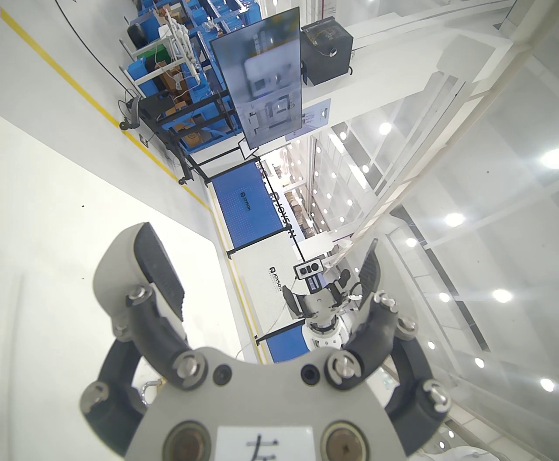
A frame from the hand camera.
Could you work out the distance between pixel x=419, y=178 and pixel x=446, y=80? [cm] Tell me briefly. As the crow flies, pixel x=419, y=178 to pixel x=446, y=80 is 236.3 cm.
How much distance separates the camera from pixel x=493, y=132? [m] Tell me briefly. The depth of pixel x=493, y=132 is 4.127 m.
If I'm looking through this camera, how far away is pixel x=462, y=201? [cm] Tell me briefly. From the lens, pixel x=462, y=201 is about 506.3 cm away.
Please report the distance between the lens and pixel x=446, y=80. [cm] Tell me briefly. Pixel x=446, y=80 lies at roughly 420.7 cm from the camera.
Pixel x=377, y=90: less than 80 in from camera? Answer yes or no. No
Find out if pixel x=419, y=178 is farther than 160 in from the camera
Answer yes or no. Yes
